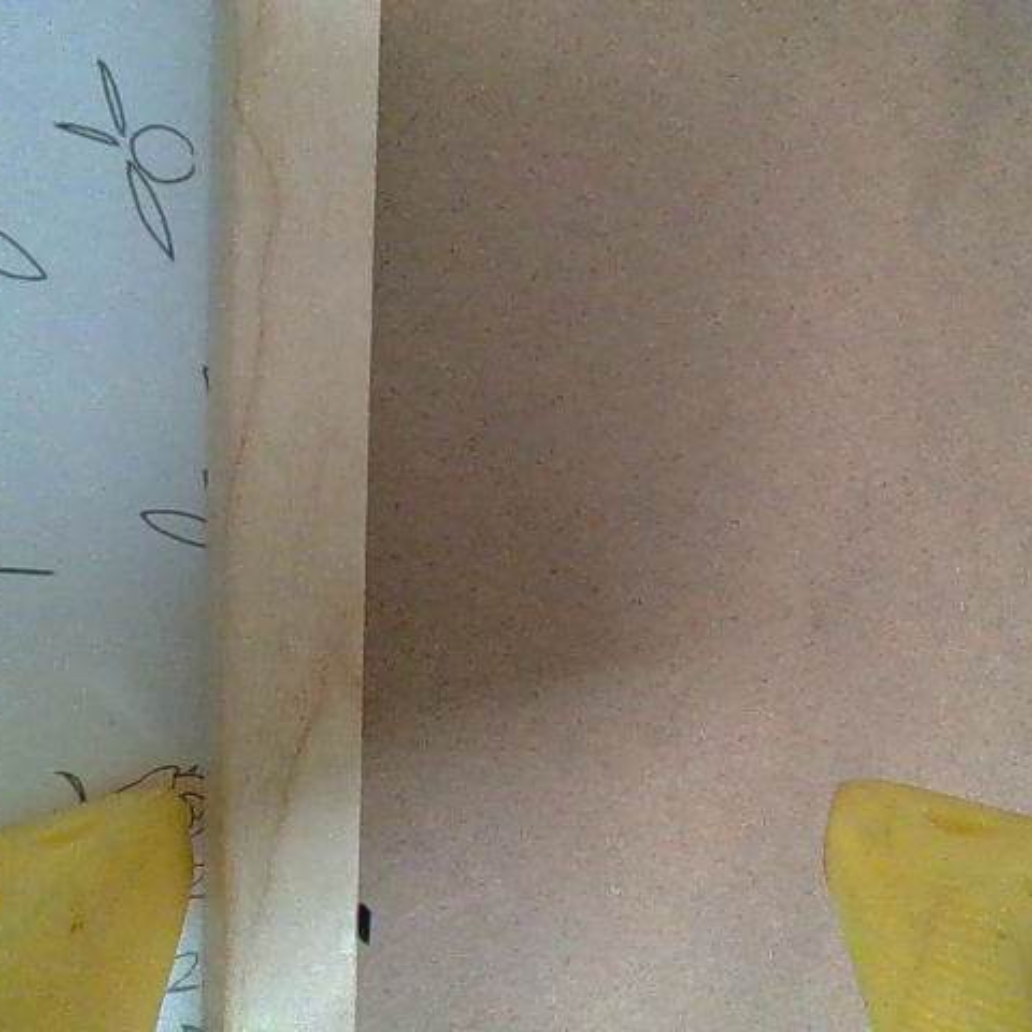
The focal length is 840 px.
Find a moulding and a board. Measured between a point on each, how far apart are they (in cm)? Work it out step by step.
Moulding: pixel (297, 517), depth ≈ 9.4 cm
Board: pixel (766, 431), depth ≈ 13.8 cm
Gap across the image ≈ 6.9 cm
Depth gap = 13.8 - 9.4 = 4.4 cm
Straight-line distance = sqrt(gap across the image^2 + depth gap^2) = sqrt(6.9^2 + 4.4^2) = 8.2 cm
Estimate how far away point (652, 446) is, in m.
0.128
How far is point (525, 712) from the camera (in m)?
0.121
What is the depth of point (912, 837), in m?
0.076
